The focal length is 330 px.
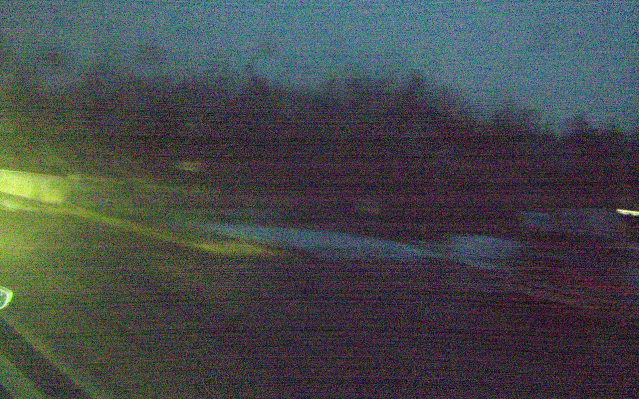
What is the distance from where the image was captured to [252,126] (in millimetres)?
14002

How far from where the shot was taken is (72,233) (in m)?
7.40

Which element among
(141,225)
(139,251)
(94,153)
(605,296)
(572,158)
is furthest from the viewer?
(572,158)

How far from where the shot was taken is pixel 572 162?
131 ft

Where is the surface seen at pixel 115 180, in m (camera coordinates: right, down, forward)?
(-5.92, -0.78, 9.48)

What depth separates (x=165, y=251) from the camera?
290 inches

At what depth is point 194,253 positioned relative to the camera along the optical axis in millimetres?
7088

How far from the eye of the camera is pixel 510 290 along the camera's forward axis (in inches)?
199

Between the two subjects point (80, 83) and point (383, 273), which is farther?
point (80, 83)

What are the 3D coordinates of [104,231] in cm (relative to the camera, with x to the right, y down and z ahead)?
(-601, 63, 909)

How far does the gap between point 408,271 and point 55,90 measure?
10.6 metres

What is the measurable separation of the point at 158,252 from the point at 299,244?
3.52 metres

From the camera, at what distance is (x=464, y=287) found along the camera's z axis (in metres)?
6.67

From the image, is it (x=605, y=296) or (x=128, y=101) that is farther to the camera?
(x=128, y=101)

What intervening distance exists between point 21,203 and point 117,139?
505cm

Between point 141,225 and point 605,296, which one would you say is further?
point 141,225

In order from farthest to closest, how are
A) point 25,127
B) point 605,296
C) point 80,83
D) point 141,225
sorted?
point 25,127, point 80,83, point 141,225, point 605,296

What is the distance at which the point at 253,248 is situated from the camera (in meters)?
7.47

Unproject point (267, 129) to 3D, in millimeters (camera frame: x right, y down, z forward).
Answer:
(-2222, -3150, 13662)

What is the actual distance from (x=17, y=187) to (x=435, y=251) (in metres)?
17.2

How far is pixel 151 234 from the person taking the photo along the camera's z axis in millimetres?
8069

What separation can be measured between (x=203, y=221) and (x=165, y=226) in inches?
112

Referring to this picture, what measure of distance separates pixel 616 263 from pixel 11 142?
119 ft
